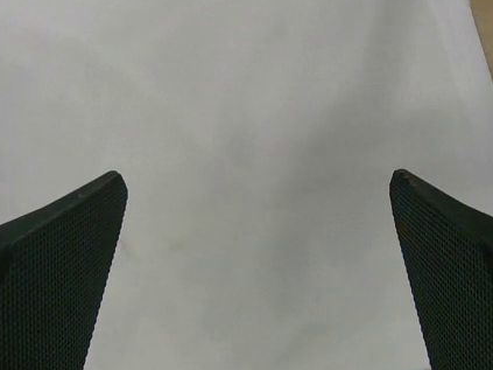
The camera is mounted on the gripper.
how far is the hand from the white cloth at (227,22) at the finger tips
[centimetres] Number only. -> 14.3
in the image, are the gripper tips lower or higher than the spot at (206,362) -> higher
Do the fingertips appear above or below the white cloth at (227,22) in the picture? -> below
